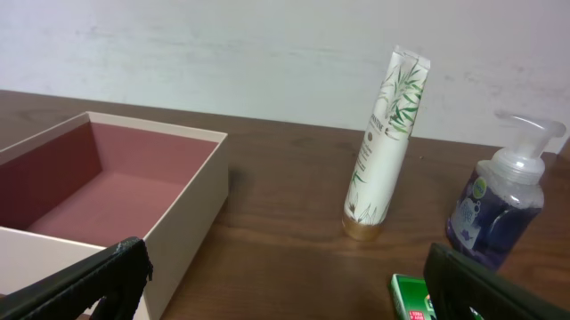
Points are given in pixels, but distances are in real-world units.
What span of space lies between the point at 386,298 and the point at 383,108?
18.2cm

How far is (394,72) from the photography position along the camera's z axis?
27.1 centimetres

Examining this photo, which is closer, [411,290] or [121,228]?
[411,290]

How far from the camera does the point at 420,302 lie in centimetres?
24.4

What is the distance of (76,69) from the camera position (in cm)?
60.0

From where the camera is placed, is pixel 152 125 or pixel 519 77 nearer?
pixel 152 125

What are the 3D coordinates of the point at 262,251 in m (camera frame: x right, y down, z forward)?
(-0.022, 0.100, 0.311)

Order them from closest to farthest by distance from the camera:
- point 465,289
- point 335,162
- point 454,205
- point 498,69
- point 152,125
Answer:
1. point 465,289
2. point 152,125
3. point 454,205
4. point 335,162
5. point 498,69

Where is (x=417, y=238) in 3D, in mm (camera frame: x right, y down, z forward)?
(163, 97, 348)

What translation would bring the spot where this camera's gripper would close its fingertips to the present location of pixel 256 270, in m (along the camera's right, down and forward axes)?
(-0.025, 0.078, 0.194)

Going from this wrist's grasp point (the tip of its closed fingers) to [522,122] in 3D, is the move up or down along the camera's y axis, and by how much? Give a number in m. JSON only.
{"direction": "up", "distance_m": 0.069}

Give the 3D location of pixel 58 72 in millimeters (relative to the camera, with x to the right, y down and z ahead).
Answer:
(-476, -184, 608)

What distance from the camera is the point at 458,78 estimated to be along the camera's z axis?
0.548 meters

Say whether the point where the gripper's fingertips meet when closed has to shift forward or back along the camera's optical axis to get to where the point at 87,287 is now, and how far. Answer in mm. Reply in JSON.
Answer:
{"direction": "back", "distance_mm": 26}

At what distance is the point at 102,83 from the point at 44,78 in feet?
0.431

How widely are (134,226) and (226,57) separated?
0.366 m

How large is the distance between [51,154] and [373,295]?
0.375m

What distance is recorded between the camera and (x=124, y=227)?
32.2cm

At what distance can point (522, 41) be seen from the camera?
1.666 feet

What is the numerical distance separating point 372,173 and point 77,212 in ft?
1.103

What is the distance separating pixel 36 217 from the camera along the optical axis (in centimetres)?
31.7

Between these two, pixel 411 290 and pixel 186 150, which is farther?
pixel 186 150

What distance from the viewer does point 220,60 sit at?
0.564m

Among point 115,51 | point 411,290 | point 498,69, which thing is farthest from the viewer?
point 115,51

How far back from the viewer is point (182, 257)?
0.866ft

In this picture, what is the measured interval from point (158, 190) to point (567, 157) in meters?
0.772

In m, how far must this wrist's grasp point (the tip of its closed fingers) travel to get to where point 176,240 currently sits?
0.179
